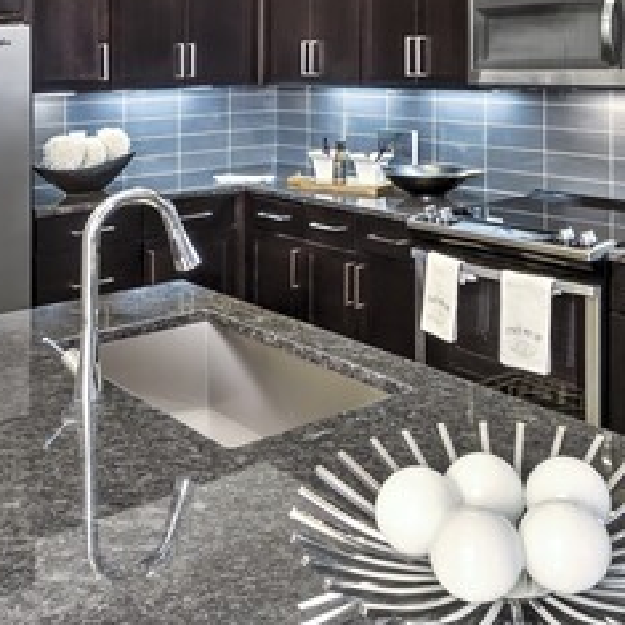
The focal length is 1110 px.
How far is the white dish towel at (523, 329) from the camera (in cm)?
374.0
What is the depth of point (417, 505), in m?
1.291
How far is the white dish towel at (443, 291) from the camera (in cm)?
408.6
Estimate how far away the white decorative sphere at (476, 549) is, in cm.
118.2
